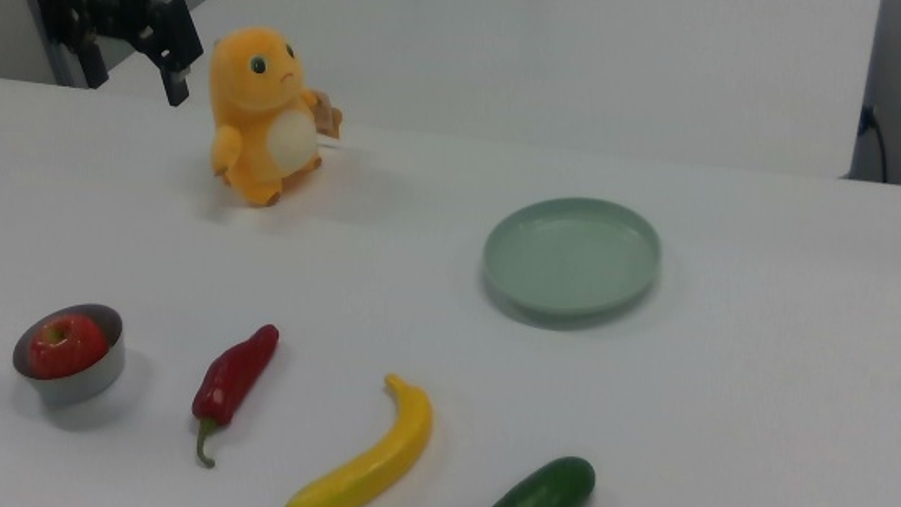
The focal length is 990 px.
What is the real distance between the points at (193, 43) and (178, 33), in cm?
2.1
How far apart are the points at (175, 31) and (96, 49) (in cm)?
12.4
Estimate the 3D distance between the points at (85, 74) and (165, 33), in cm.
12.6
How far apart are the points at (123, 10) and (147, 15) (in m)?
0.022
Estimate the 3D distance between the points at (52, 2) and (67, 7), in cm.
2.0
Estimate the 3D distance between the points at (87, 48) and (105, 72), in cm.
3.4
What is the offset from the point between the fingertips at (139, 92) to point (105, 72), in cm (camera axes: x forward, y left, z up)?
1.8, 3.7, 2.0
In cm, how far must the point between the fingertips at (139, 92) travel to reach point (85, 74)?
5.2
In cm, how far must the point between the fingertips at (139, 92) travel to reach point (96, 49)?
5.6
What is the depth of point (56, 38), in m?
0.891
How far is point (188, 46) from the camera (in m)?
0.850
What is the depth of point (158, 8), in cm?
80.9
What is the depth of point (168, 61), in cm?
84.8
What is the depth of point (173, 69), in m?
0.854
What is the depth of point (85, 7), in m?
0.849
